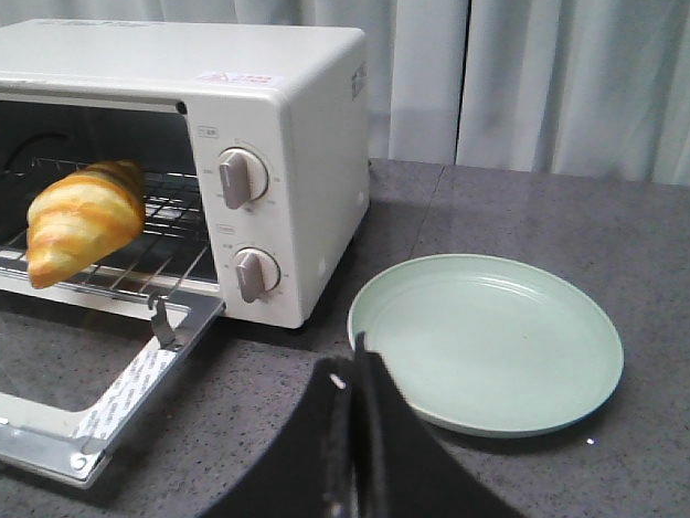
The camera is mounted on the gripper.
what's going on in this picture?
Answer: a croissant sits on the rack of an open white toaster oven, next to an empty pale green plate on a dark grey surface, with a dark gripper in front.
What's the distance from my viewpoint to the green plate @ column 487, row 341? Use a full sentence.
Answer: As far as I can tell, the green plate @ column 487, row 341 is 42.7 centimetres from the camera.
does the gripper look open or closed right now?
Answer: the gripper looks closed, with its dark fingers together.
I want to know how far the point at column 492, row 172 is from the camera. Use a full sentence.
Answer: The point at column 492, row 172 appears at a camera distance of 70.3 centimetres.
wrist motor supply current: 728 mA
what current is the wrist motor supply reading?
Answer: it's reading 728 mA.
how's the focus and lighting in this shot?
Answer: fairly sharp, soft even light
